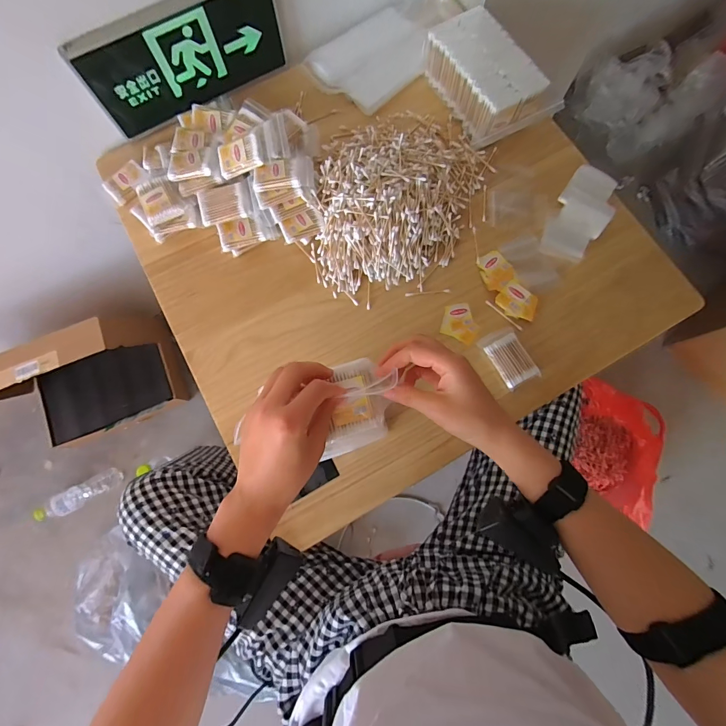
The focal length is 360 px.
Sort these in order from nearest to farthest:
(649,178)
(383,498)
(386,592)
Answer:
(386,592) → (383,498) → (649,178)

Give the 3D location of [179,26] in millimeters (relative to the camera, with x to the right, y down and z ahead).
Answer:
(-282, -515, 550)

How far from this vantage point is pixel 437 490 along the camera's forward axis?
104.7 cm

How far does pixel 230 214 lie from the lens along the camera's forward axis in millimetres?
568

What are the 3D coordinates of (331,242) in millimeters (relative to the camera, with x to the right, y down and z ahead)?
(-51, -195, 583)

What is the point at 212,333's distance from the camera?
0.589 meters

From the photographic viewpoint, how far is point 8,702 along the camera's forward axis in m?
0.942

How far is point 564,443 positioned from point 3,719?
5.028 ft

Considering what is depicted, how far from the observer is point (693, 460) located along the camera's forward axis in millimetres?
1065

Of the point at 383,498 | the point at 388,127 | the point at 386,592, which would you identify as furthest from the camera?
the point at 388,127

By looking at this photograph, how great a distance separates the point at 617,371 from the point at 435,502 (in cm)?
95.8

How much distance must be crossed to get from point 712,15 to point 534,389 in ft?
6.350

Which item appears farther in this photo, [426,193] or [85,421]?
[85,421]

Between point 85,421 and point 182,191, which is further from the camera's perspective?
point 85,421

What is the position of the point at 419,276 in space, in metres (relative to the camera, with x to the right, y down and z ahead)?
(0.094, -0.145, 0.600)

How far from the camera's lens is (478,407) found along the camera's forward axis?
0.318 metres

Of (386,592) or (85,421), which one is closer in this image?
(386,592)

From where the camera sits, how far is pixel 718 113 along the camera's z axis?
1074 millimetres

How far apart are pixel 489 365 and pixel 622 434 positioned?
86.5 cm

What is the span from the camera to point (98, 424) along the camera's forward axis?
1006 millimetres

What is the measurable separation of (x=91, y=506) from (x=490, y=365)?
43.96 inches

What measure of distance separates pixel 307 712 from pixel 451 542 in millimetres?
264

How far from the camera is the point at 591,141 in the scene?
1294 mm
